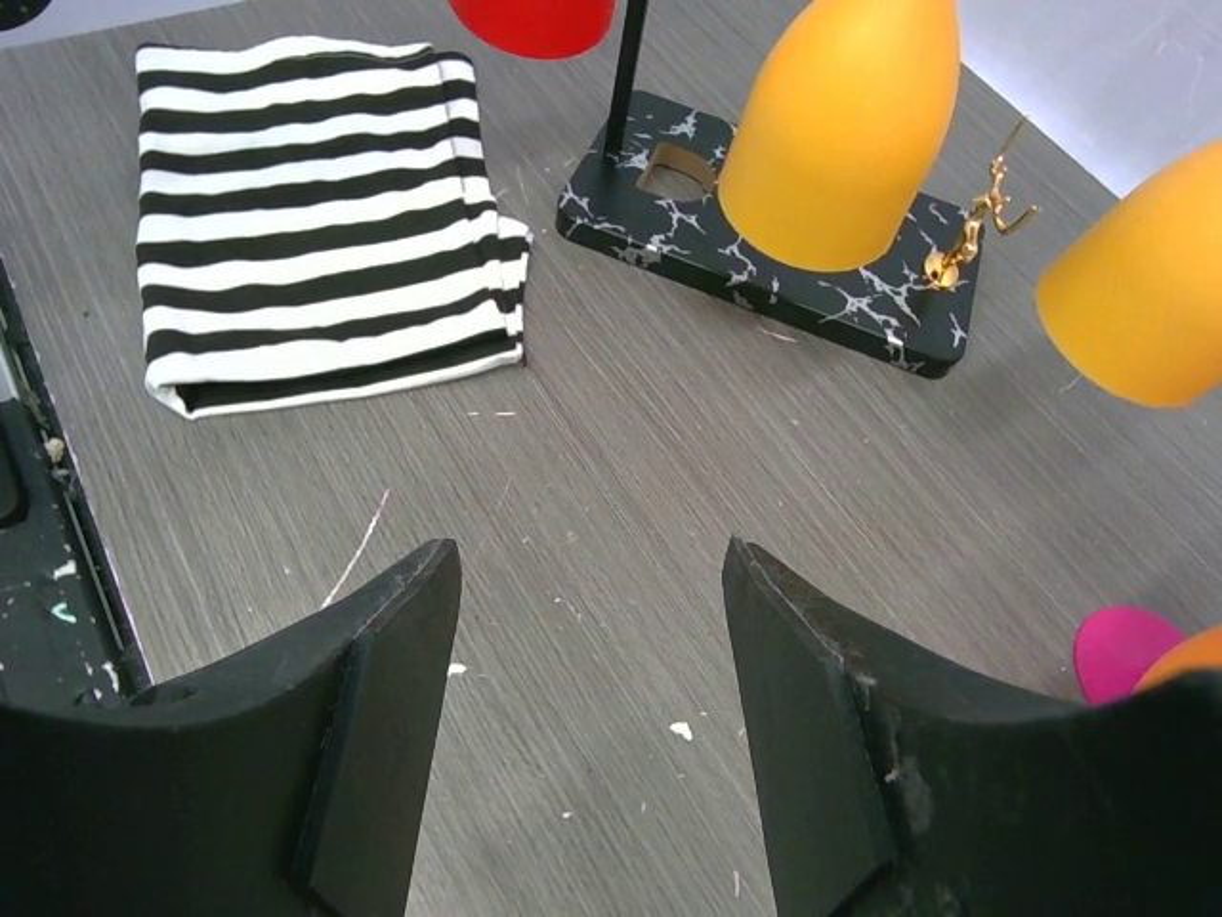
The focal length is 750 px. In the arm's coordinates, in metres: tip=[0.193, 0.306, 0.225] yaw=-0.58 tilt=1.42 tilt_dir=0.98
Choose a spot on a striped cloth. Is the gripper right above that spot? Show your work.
Striped cloth: pixel (329, 256)
Spot straight below the gripper: (534, 753)
Error right in the image ≈ -0.133 m
Error up in the image ≈ 0.263 m
Image right, in the arm's axes = (cos(yaw), sin(yaw)) = (cos(-0.58), sin(-0.58)) = (0.836, -0.548)
Image up, in the arm's axes = (-sin(yaw), cos(yaw)) = (0.548, 0.836)
Move = error right * image right + error up * image up = -0.133 * (0.836, -0.548) + 0.263 * (0.548, 0.836) = (0.033, 0.293) m
Goal = tip + move = (0.193, 0.306) + (0.033, 0.293) = (0.226, 0.599) m
Distance to move = sqrt(0.033^2 + 0.293^2) = 0.295 m
Lined up (within 0.02 m)? 0.295 >= 0.02, so no
